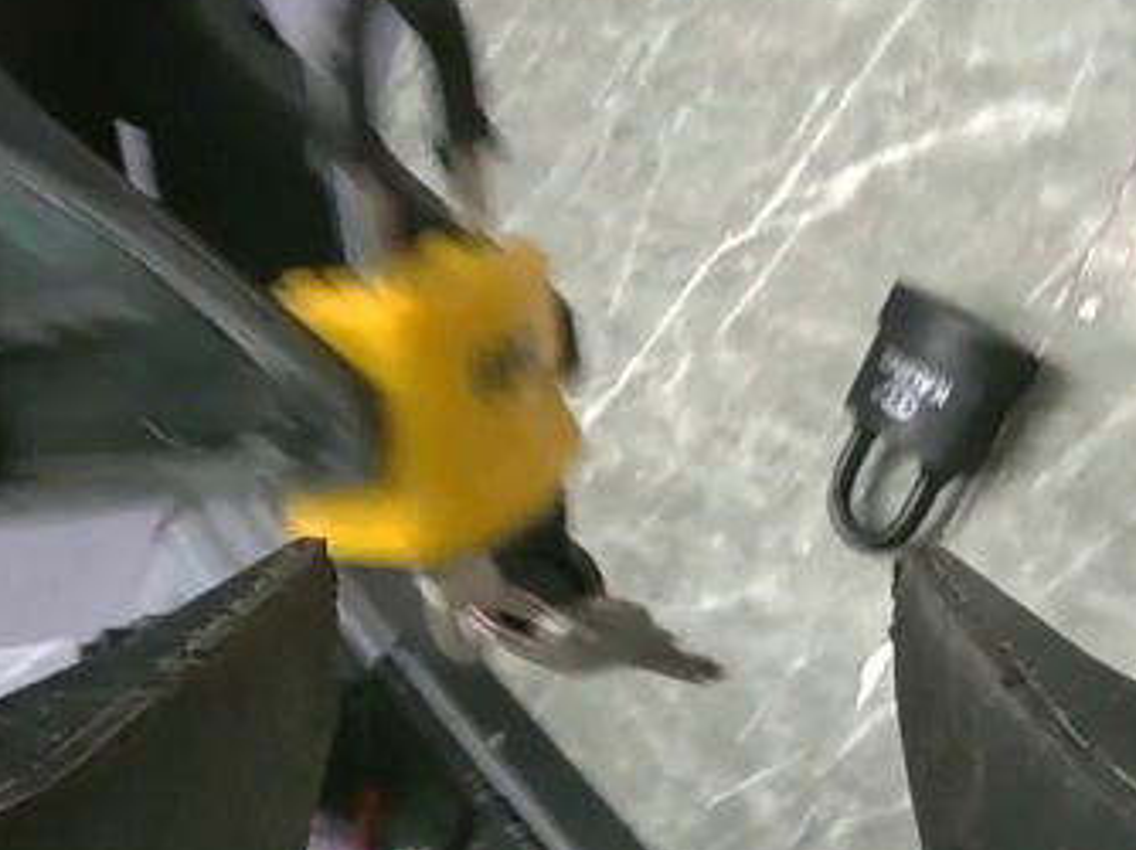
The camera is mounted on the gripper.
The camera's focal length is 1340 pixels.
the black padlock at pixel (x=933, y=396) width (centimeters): 5.0
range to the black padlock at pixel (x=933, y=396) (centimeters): 43.2
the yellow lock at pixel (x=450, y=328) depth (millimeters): 172
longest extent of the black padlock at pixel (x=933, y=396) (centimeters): 9.1
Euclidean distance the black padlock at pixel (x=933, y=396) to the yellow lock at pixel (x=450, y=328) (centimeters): 28.4
